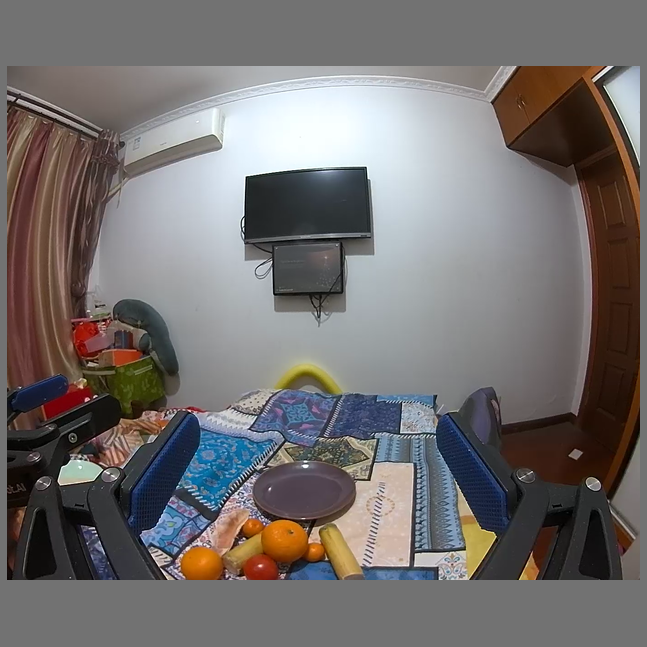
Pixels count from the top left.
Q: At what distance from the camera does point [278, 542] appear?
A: About 29 cm from the camera.
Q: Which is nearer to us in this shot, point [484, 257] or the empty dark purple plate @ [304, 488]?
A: The empty dark purple plate @ [304, 488] is closer to the camera.
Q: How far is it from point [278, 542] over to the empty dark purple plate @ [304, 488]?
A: About 20 cm.
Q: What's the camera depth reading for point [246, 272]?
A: Roughly 164 cm from the viewpoint.
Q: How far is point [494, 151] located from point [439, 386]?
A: About 166 cm.
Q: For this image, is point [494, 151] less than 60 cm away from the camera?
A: No.
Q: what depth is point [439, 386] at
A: 160 cm from the camera.
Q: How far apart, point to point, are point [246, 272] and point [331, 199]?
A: Estimated: 66 cm.
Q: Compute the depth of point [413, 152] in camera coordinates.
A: Roughly 148 cm.
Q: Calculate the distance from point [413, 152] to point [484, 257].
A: Best guess: 78 cm.
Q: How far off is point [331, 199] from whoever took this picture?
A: Around 149 cm.
